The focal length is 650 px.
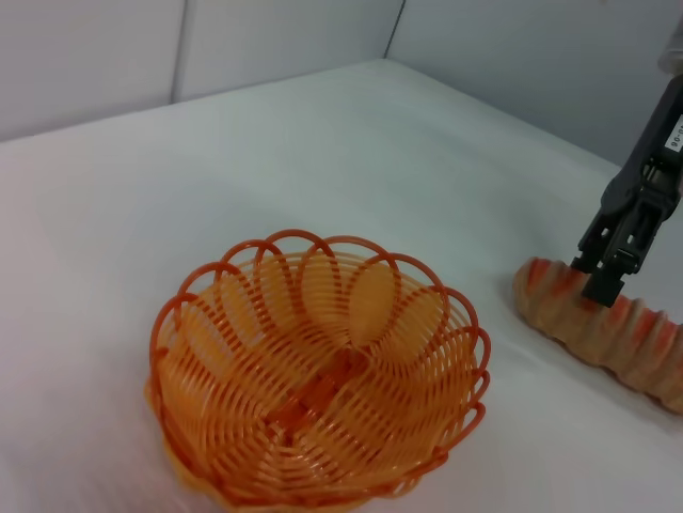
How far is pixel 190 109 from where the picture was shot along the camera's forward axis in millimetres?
539

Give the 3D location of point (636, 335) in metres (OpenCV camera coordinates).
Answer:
(0.172, 0.043, 0.374)

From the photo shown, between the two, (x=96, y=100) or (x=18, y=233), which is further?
(x=96, y=100)

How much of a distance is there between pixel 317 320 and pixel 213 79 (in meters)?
0.313

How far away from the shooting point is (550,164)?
0.686 metres

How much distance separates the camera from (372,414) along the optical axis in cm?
30.7

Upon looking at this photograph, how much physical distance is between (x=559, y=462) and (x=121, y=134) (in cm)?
35.7

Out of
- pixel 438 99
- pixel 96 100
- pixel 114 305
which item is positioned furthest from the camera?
pixel 438 99

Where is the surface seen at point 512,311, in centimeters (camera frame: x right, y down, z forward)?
(11.7, 3.4, 42.6)

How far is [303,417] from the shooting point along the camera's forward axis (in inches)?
11.43

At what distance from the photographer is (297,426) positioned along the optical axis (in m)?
0.284

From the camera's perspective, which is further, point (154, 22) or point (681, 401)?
point (154, 22)

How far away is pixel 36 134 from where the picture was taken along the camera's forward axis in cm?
44.0

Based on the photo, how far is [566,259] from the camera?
1.673 ft

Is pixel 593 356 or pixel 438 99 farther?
pixel 438 99

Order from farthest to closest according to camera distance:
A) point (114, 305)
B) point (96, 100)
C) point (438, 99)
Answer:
point (438, 99)
point (96, 100)
point (114, 305)

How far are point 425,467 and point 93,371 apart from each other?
148 mm

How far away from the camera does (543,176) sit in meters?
0.649

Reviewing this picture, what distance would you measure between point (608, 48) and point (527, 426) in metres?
0.557

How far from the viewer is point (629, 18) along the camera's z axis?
28.22 inches

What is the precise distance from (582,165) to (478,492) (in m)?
0.511

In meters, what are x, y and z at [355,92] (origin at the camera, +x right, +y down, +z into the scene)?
(0.023, -0.180, 0.698)

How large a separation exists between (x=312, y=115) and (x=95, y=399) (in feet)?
1.285
